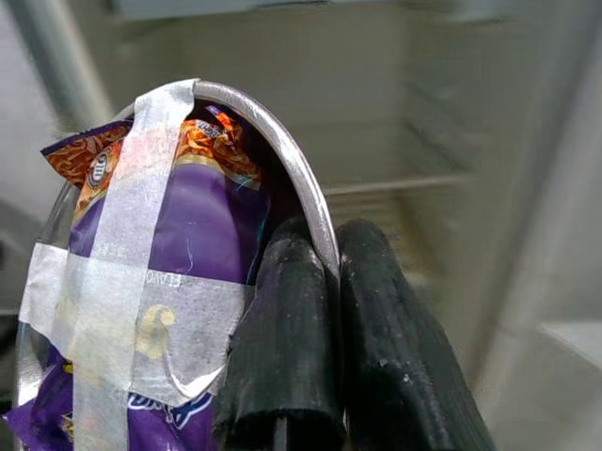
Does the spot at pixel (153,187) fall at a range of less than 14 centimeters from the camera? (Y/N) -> Y
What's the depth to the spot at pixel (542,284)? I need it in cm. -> 35.1 centimeters
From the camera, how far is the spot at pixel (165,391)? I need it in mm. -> 98 millimeters
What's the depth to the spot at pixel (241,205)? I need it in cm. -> 11.2 centimeters
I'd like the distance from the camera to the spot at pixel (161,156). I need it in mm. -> 113 millimeters
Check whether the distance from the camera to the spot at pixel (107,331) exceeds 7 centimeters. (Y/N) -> Y
